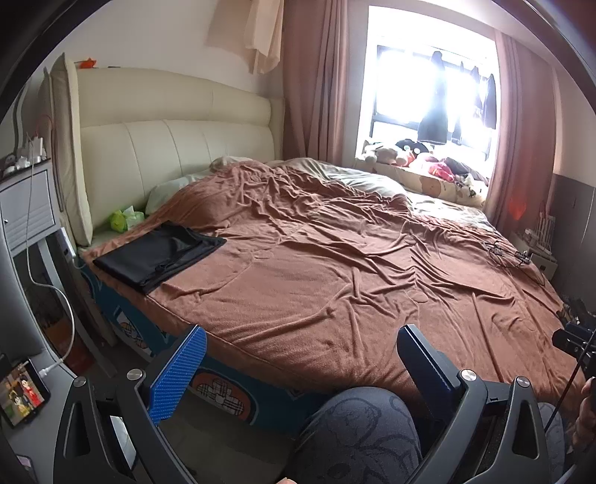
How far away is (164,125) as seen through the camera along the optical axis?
73.7cm

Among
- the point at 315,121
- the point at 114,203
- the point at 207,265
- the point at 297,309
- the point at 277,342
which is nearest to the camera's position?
the point at 277,342

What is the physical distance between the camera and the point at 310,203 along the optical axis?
91.3cm

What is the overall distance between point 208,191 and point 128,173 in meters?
0.34

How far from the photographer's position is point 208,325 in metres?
0.32

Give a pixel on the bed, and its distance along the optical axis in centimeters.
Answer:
(335, 267), 53.7 centimeters

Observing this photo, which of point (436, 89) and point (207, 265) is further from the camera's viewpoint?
point (436, 89)

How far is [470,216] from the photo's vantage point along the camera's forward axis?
1174mm

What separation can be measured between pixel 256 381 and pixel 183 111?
1120 millimetres

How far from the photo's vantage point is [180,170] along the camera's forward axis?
2.803ft

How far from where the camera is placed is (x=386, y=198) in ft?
3.50

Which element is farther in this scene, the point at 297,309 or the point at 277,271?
the point at 277,271

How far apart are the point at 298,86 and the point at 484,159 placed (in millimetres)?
2017

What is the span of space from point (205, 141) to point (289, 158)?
931 mm

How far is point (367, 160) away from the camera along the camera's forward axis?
63.46 inches

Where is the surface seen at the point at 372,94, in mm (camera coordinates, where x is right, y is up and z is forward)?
(741, 1628, 1759)

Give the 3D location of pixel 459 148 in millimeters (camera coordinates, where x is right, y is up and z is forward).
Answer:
(1593, 1080, 1651)

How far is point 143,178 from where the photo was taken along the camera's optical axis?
0.69 meters
